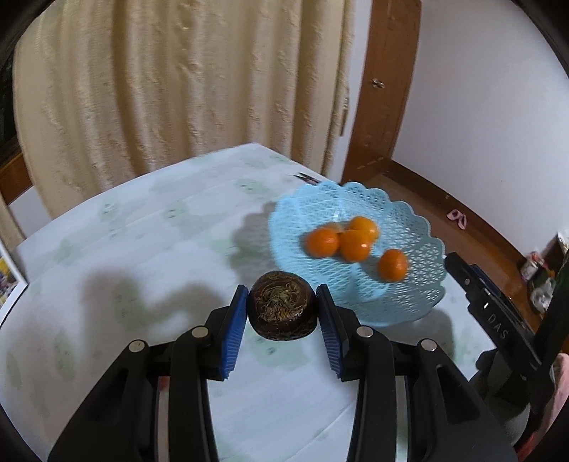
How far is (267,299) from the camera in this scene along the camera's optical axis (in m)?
0.11

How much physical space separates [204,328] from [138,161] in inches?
24.24

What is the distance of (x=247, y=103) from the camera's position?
2.116ft

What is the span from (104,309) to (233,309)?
21.5 cm

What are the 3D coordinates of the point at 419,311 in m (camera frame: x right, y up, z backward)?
(0.127, -0.071, -0.165)

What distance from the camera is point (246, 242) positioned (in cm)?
28.3

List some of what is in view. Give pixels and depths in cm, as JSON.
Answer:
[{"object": "dark brown round fruit", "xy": [282, 313], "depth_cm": 10.4}, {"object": "light blue lattice basket", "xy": [409, 213], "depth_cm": 27.3}]

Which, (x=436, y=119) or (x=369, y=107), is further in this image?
(x=436, y=119)

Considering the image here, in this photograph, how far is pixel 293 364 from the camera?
0.17m

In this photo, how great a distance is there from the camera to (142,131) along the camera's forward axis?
1.391ft

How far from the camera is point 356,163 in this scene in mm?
1642

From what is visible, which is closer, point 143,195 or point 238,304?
point 238,304

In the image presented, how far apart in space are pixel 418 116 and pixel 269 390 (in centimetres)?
246.8

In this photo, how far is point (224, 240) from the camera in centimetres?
28.2

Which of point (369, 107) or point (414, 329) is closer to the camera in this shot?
point (414, 329)

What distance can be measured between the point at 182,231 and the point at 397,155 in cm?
245.5

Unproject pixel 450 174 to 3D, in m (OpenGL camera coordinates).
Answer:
(1.730, 0.621, -1.690)

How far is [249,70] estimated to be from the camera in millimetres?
553
